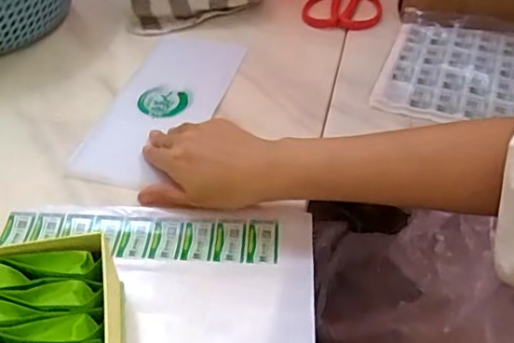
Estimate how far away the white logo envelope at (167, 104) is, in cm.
60.9
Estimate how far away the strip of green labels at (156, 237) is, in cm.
47.0
